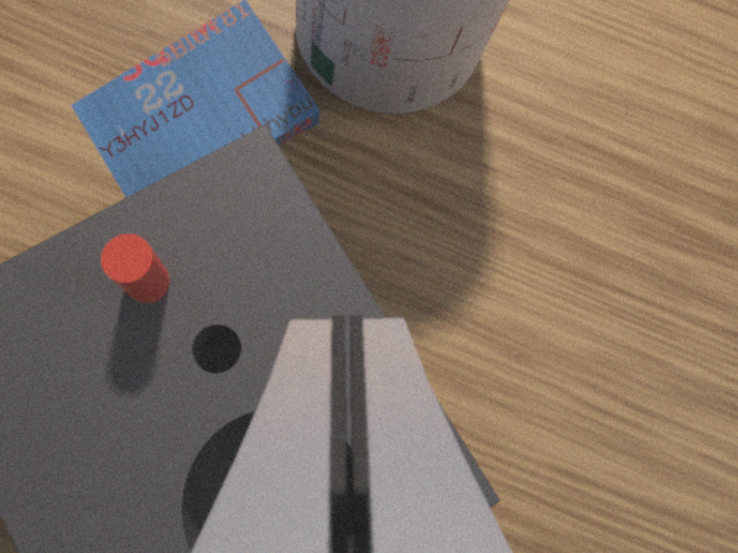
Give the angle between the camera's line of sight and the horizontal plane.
Roughly 77 deg
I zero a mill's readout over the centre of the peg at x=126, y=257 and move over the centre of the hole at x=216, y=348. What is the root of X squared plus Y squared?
Roughly 2.8 centimeters
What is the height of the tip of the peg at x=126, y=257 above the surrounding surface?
Roughly 2.9 centimeters
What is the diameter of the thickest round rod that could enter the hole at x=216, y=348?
Roughly 1.4 centimeters
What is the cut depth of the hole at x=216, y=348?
Roughly 1.6 centimeters
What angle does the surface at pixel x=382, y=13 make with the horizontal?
Roughly 90 deg
